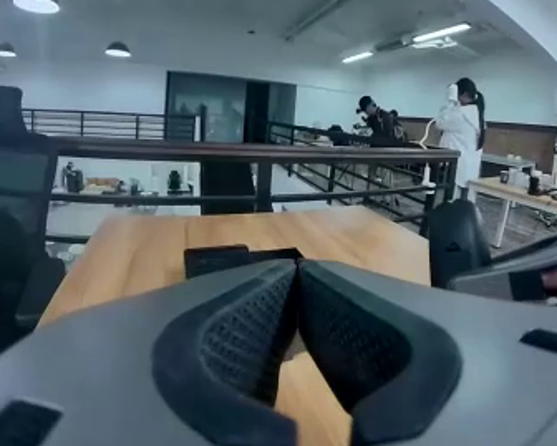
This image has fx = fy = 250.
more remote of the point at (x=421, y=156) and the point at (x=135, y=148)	The point at (x=421, y=156).
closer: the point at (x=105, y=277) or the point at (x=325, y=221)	The point at (x=105, y=277).
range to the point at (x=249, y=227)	851 mm.
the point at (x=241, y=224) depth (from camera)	874 mm.
